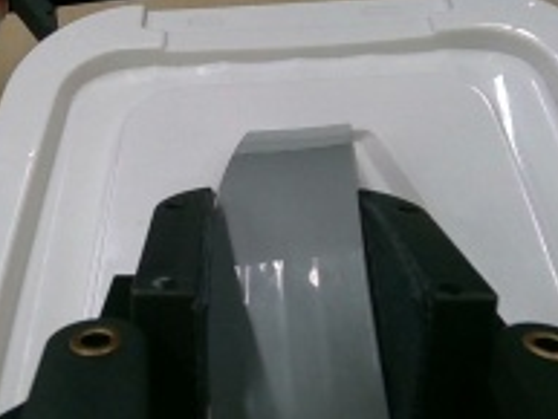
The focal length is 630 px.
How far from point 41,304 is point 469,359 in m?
0.087

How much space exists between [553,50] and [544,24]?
0.039 ft

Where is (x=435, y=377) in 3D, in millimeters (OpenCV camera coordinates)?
(18, 19, 75)

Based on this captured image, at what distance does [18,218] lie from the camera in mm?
138

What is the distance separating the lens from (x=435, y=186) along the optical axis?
14.8 cm

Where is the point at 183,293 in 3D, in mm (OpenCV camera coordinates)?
(-11, 10, 71)

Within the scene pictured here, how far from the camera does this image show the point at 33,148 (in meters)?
0.157

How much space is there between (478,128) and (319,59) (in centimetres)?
4.9

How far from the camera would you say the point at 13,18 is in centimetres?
54.4

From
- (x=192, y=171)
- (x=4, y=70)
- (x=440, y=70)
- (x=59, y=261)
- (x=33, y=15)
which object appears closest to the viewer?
(x=59, y=261)

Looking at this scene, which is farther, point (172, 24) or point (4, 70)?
point (4, 70)

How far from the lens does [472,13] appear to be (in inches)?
7.40

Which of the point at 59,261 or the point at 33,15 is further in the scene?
the point at 33,15

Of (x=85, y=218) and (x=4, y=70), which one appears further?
(x=4, y=70)

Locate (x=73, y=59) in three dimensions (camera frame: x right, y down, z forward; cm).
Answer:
(-6.0, -4.4, 17.7)

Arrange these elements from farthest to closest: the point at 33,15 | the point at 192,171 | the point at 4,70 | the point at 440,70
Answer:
the point at 4,70, the point at 33,15, the point at 440,70, the point at 192,171

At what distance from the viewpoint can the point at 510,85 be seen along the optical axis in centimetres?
17.6

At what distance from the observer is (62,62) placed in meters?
0.176

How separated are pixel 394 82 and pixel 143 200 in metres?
0.078

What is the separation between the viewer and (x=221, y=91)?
17.5 cm

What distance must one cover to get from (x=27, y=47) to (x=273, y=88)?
0.415 meters

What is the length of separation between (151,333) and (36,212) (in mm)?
89

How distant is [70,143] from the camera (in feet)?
0.540
